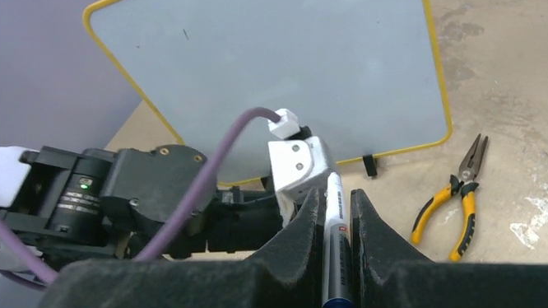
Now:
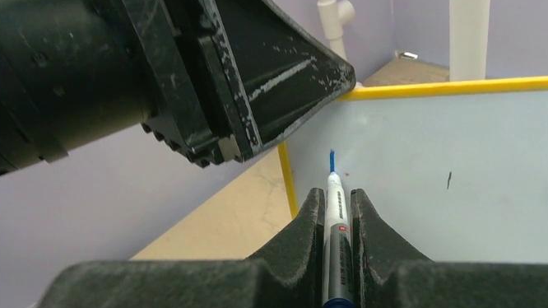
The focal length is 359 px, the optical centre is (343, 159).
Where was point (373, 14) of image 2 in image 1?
out of view
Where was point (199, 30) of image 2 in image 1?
out of view
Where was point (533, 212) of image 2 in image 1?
[232, 37]
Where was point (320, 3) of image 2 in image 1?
out of view
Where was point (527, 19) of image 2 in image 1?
out of view
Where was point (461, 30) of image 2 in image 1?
out of view
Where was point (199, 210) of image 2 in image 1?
[135, 112]
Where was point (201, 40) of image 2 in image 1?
out of view
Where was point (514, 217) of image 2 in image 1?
[225, 43]
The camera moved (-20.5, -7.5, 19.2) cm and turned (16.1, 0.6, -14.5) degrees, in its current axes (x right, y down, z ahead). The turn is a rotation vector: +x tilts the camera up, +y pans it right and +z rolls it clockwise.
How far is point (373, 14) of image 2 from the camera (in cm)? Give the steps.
Same point in image 1: out of view, so can't triangulate
Estimated depth ≈ 74.3 cm
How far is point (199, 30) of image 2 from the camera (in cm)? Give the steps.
Same point in image 1: out of view, so can't triangulate
Estimated depth ≈ 12.4 cm
